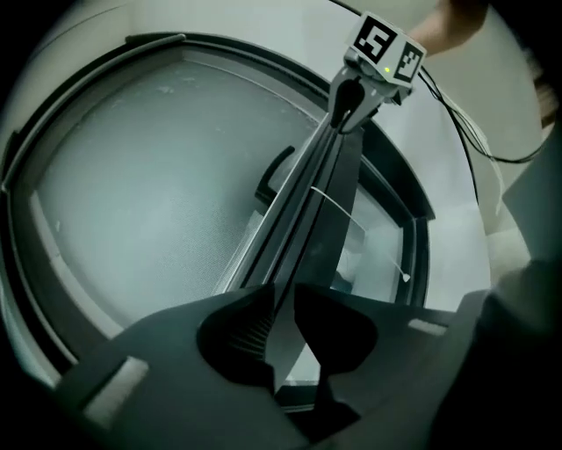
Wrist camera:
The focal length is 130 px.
Query: what is distance of point (161, 219) to the camera
In centimeters, please.
Result: ~19.2 cm
Query: Need depth of point (189, 253) from the camera. In centimeters, please.
Result: ~19.8 cm
Query: Find the distance between point (196, 137) and the camera. In centimeters, please.
Result: ~24.5 cm
Query: Is point (233, 136) located more distant from the camera compared to point (169, 264)?
Result: Yep
Query: camera to point (243, 159) distance pls
In centimeters, please.
Result: ~26.9 cm
Query: How far is point (198, 133) from me, looking through this camera? In centimeters, please.
Result: ~24.9 cm
